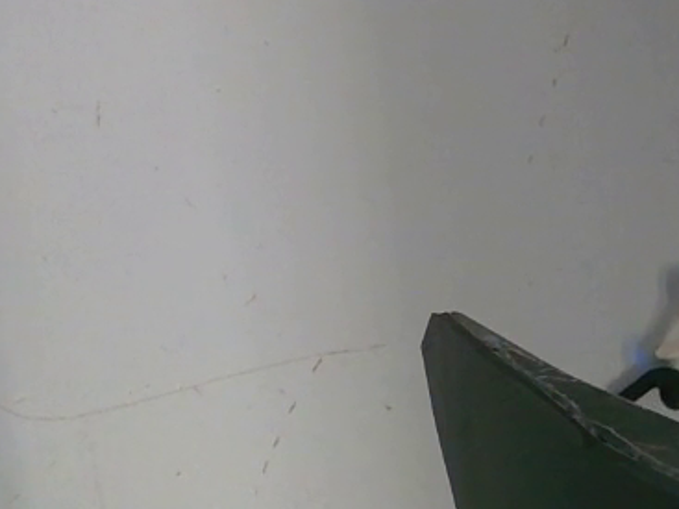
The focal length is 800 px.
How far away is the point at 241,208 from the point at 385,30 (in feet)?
0.280

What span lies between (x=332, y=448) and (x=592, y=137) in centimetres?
16.1

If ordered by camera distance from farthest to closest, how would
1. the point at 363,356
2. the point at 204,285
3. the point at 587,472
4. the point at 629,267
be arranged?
1. the point at 629,267
2. the point at 363,356
3. the point at 204,285
4. the point at 587,472

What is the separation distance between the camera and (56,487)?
0.296 m

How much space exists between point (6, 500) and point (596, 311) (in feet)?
0.811

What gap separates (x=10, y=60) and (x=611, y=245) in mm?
245

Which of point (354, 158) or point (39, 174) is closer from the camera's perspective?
point (39, 174)

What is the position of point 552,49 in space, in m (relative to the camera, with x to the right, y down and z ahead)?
(0.080, -0.079, 0.320)

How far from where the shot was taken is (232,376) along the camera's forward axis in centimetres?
30.8

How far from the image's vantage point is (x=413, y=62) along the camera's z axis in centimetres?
30.6

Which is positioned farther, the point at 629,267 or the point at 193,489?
the point at 629,267

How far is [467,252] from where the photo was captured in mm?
326

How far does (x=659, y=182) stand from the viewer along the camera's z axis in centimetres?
34.3

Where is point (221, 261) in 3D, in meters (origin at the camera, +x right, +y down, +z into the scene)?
(-0.046, 0.003, 0.299)

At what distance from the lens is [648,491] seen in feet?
0.260

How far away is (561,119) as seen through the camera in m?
0.327

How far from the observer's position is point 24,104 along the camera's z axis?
269 millimetres

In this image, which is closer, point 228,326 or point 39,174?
point 39,174

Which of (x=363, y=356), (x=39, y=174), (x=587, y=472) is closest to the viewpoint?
(x=587, y=472)

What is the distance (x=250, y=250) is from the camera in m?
0.301

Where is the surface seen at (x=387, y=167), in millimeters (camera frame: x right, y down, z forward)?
(17, -33, 311)

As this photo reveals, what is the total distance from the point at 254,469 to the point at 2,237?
133 mm

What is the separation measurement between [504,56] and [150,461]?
0.207 metres
